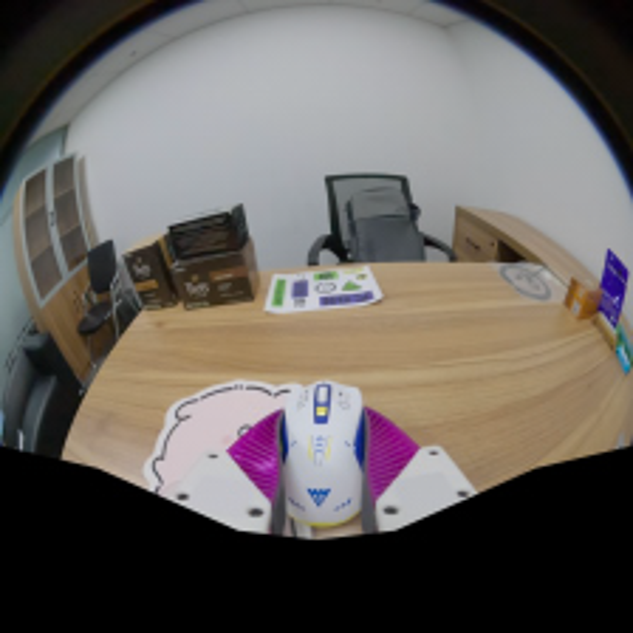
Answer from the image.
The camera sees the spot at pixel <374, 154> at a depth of 127.9 cm.
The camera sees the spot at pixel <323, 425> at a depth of 12.1 cm.
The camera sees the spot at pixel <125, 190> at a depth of 132.1 cm.
